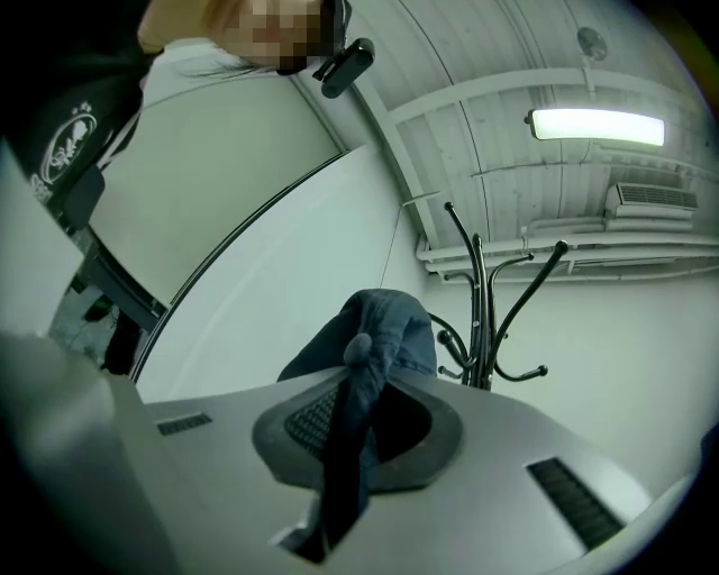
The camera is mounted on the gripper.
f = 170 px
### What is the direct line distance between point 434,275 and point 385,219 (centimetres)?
108.6 cm

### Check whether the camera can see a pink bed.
No.

